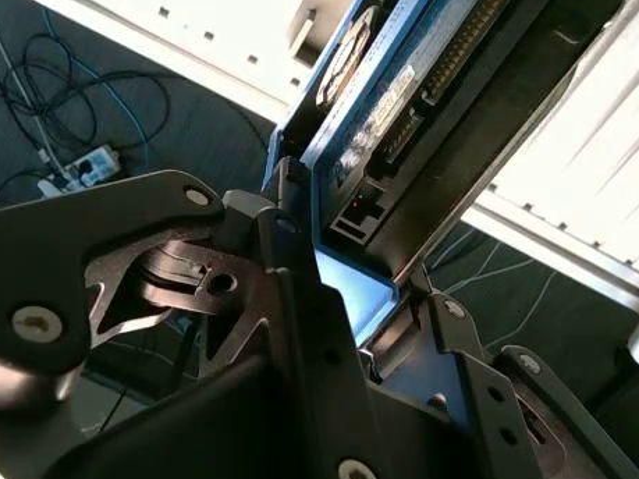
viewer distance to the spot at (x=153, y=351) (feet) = 5
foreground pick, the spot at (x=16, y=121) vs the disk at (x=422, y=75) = disk at (x=422, y=75)
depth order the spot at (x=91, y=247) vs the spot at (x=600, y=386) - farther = spot at (x=600, y=386)
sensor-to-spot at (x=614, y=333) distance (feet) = 5
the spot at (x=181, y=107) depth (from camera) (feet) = 4
